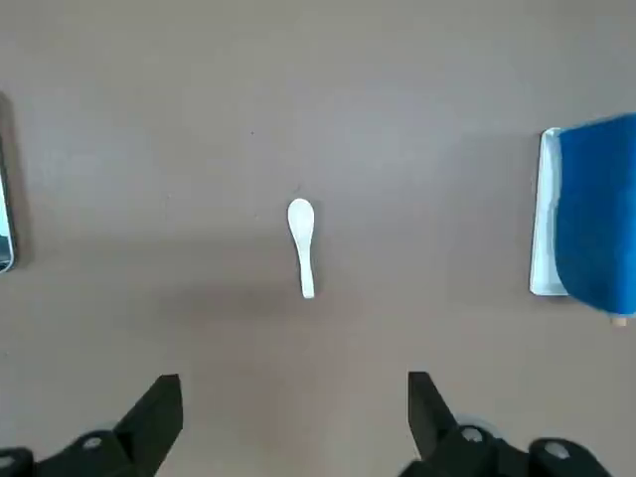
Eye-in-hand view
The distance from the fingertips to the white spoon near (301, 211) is thirty-nine centimetres.
